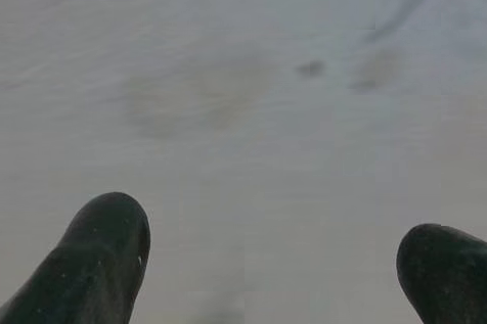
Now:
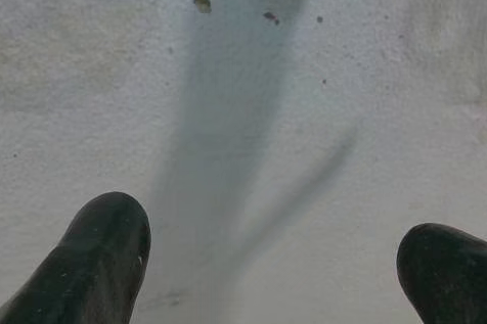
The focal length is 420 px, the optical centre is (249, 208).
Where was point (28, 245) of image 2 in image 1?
hidden
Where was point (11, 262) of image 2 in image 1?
hidden
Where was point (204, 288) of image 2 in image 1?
out of view
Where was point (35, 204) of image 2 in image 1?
hidden
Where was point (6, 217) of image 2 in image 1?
hidden
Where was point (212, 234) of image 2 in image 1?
[243, 290]
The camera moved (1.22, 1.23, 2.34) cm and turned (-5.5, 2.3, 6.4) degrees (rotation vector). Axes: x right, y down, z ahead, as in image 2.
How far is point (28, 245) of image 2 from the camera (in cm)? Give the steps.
Same point in image 1: hidden, so can't triangulate
Estimated depth ≈ 22.5 cm
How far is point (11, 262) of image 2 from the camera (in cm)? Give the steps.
Same point in image 1: hidden, so can't triangulate
Estimated depth ≈ 22.7 cm
